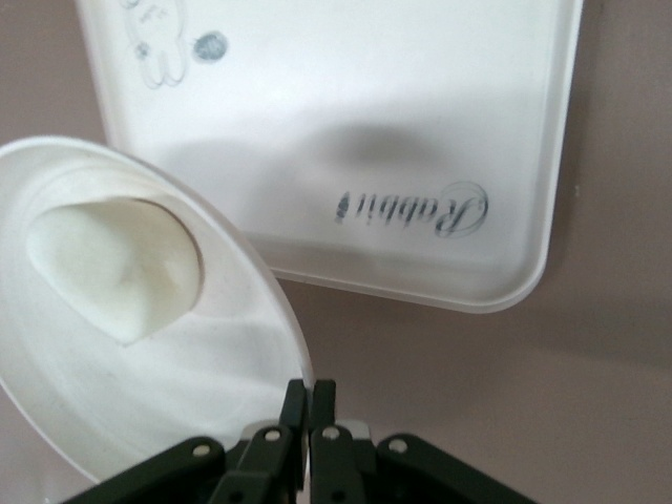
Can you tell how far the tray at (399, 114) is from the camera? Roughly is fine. Around 21 centimeters
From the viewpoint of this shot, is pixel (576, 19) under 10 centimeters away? No
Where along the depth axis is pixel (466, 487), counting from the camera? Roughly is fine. Around 9 centimeters
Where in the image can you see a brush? No brush in view
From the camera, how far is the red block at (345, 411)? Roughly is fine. Not visible
